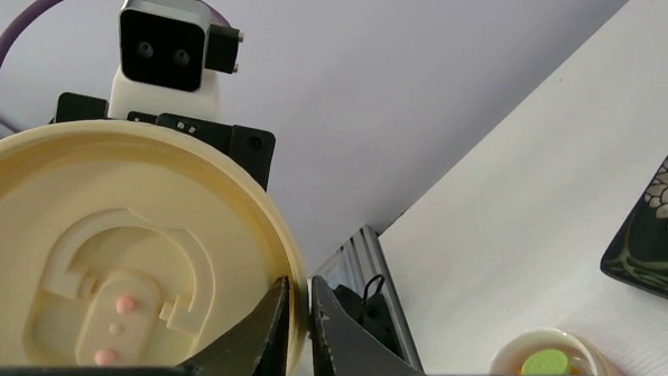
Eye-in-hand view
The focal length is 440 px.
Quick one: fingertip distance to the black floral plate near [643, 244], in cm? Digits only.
43.8

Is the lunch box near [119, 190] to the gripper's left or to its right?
left

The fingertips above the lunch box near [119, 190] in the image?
no

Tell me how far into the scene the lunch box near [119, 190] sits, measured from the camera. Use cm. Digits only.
13.8

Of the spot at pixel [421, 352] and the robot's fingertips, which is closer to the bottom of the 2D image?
the spot at pixel [421, 352]

